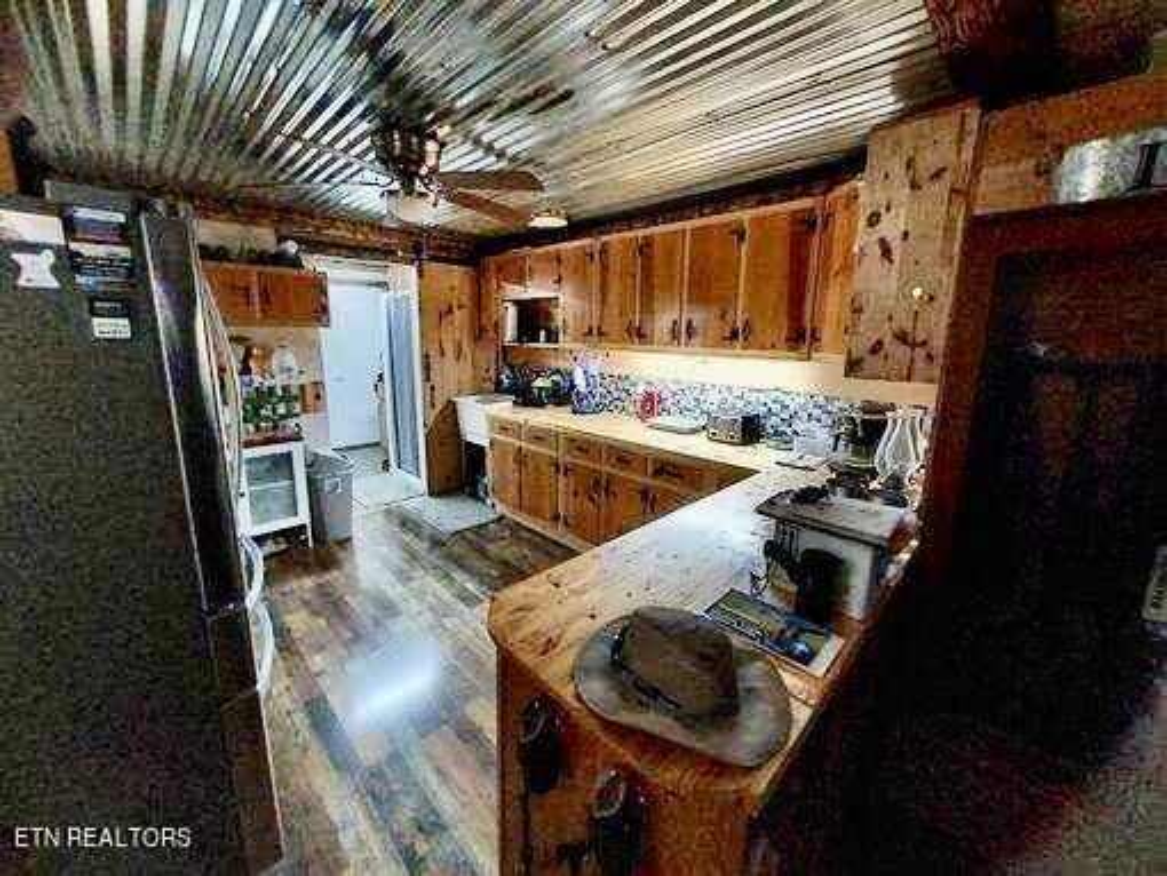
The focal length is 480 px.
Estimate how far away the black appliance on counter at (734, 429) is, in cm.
318.2
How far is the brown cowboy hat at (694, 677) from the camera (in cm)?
87.1
